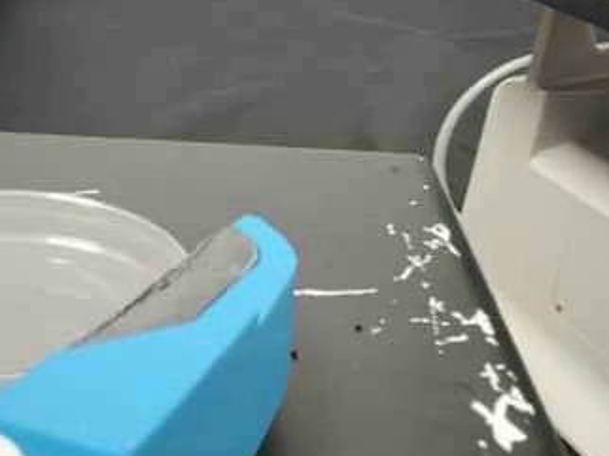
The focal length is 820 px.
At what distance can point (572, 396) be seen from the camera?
34.6 centimetres

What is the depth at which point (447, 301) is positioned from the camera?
0.220m

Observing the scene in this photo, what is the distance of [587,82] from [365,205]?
149 mm

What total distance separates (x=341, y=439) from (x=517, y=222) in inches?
8.37

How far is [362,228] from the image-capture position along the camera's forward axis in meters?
0.247

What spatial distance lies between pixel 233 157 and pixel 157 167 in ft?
0.086

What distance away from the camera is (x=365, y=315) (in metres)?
0.213

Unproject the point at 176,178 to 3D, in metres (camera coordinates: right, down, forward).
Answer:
(-0.041, -0.016, 0.261)

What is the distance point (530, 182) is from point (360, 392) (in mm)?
194

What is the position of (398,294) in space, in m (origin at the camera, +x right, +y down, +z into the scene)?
(0.025, 0.017, 0.221)

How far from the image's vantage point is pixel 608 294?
327 mm

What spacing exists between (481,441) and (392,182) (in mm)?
109

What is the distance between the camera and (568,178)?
34.0 cm

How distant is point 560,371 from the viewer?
35.3 cm

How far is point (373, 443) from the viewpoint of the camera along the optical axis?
17.7 centimetres

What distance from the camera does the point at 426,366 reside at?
19.8 centimetres

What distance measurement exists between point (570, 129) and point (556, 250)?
0.052 m

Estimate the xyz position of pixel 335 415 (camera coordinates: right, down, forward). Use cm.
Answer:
(0.7, 4.0, 18.3)
